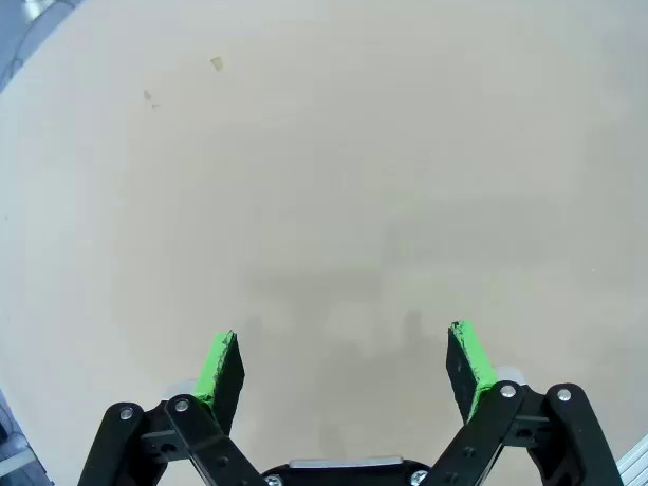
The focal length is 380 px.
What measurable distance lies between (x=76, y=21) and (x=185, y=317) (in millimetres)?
303

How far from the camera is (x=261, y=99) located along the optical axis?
23.4 cm

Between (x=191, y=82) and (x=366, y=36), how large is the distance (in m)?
0.124

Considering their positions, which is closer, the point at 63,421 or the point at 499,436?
the point at 499,436

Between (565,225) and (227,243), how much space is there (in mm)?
210

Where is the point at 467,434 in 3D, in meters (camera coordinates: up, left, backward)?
(-0.045, -0.034, -0.078)

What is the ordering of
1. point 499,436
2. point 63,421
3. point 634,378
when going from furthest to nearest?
point 63,421 → point 634,378 → point 499,436

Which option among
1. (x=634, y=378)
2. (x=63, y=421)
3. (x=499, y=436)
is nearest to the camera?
(x=499, y=436)

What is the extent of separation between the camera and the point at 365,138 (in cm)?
22.3

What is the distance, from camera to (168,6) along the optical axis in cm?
25.1

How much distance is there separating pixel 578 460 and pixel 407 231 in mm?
164

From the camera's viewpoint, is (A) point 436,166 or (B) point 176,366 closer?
(A) point 436,166

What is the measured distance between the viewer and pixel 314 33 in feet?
0.756

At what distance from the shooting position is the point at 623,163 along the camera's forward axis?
19.5cm

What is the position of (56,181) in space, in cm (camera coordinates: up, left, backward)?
(5.2, 22.3, -26.2)

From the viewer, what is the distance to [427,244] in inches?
8.49

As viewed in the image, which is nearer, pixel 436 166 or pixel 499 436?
pixel 499 436

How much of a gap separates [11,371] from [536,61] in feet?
1.695

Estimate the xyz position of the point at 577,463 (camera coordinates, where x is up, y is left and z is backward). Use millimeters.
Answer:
(-51, -59, -64)

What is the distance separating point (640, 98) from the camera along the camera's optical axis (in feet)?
0.631

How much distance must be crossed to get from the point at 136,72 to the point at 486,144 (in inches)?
10.11

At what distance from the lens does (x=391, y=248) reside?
21.9 cm

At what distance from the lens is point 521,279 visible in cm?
20.6
